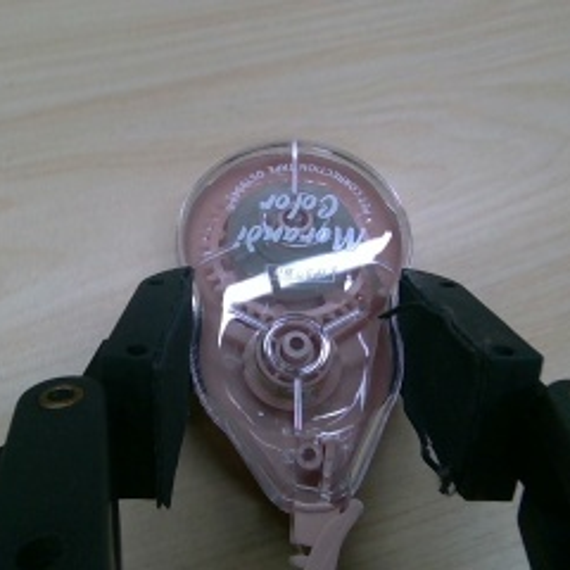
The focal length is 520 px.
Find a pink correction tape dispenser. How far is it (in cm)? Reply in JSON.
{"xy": [293, 245], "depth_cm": 9.5}
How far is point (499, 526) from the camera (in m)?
0.100
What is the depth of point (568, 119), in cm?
15.1
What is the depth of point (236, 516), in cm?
10.1
